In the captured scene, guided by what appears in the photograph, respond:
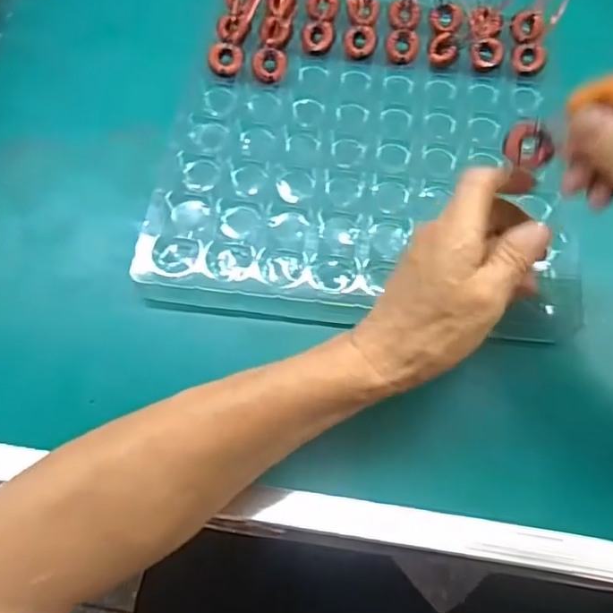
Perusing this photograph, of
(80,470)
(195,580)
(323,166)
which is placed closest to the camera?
(80,470)

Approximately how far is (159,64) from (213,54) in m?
0.051

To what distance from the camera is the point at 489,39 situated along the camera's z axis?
424mm

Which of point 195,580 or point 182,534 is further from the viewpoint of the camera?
point 195,580

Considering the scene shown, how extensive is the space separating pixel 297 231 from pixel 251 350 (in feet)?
0.283

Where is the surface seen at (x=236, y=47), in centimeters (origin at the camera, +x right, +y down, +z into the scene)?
(-5.4, -20.3, 42.8)

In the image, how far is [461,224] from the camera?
0.952 feet

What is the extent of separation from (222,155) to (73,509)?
9.70 inches

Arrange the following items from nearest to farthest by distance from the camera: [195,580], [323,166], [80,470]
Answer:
1. [80,470]
2. [323,166]
3. [195,580]

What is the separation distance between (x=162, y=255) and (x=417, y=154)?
0.196 meters

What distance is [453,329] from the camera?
0.932 feet

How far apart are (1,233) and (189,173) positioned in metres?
0.132

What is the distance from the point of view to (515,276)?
287 millimetres

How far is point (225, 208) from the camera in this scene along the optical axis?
1.289 feet

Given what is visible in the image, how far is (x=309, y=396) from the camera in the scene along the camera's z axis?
292 millimetres

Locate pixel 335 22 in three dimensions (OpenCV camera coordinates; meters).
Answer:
(0.023, -0.229, 0.434)

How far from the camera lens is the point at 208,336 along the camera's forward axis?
1.220ft

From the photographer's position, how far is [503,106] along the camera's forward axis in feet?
1.391

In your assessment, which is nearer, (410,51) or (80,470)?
(80,470)

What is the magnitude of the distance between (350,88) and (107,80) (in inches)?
7.65

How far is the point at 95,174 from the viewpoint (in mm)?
416

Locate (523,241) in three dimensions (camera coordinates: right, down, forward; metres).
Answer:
(0.115, -0.036, 0.293)

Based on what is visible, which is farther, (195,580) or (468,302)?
(195,580)
